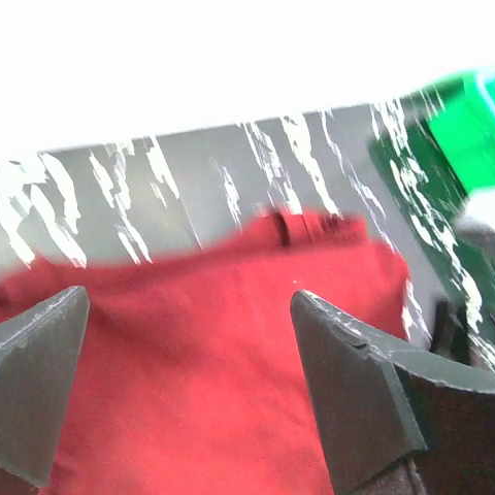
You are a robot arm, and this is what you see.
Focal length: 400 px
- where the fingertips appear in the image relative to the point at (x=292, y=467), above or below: above
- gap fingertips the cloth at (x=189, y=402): 68 millimetres
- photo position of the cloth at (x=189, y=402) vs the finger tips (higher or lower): lower
